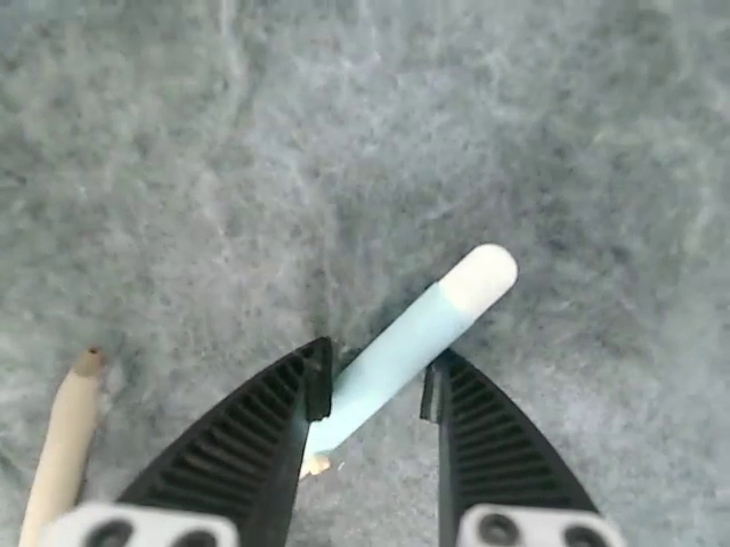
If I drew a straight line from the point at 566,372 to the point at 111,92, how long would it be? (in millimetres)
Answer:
123 millimetres.
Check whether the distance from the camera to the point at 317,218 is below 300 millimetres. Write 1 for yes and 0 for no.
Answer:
1
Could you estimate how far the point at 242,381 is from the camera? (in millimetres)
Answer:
132 millimetres.
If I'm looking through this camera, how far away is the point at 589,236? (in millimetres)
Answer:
115 millimetres.
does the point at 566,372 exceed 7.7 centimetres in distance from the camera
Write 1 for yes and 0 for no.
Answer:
1
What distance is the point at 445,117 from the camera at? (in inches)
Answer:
4.3 inches.
